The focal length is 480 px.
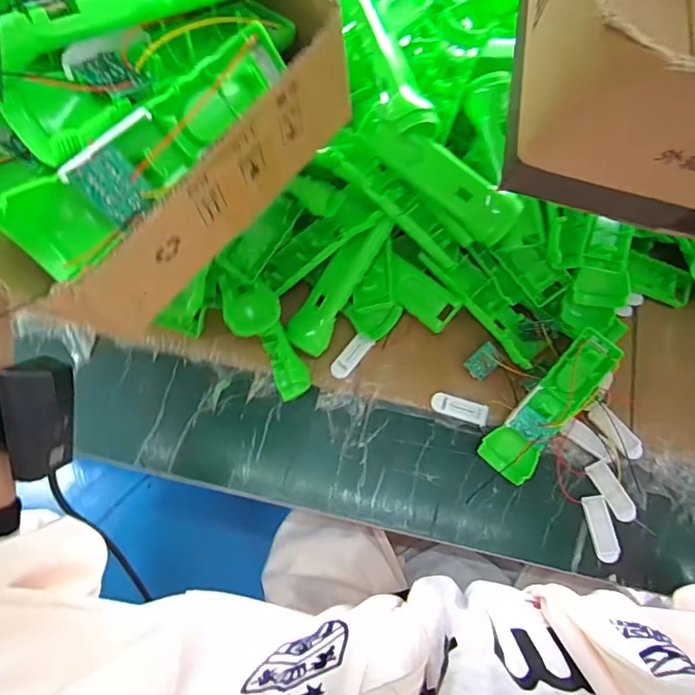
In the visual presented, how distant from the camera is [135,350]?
52.4 cm

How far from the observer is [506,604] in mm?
320

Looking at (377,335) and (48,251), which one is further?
(377,335)

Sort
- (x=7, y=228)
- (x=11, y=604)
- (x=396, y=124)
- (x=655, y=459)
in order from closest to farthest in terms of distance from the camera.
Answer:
(x=7, y=228), (x=11, y=604), (x=396, y=124), (x=655, y=459)

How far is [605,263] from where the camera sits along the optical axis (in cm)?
45.6

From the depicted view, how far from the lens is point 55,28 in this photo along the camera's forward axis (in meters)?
0.22

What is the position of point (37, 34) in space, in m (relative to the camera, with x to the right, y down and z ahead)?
(-0.140, -0.142, 0.218)

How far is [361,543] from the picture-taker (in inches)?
20.80

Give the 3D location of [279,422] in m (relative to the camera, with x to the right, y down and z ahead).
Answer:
(-0.070, 0.077, 0.495)

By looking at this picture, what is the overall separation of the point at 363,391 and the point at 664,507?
12.18 inches

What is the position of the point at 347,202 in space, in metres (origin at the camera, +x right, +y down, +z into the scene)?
(0.000, -0.145, 0.485)

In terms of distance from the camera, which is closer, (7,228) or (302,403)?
(7,228)

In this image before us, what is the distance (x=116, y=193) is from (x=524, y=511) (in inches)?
16.92

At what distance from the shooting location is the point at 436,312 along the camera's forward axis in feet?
1.60

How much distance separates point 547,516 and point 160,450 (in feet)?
1.26

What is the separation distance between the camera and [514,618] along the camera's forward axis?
302mm

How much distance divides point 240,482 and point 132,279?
0.28 meters

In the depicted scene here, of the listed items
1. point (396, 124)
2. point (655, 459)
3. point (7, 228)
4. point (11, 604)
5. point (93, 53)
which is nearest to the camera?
point (7, 228)

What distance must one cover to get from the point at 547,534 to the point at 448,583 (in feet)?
0.44

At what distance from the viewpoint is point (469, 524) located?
0.46 m

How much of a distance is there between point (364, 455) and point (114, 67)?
37.2 centimetres

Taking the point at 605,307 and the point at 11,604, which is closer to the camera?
the point at 11,604

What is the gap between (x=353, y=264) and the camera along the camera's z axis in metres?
0.49
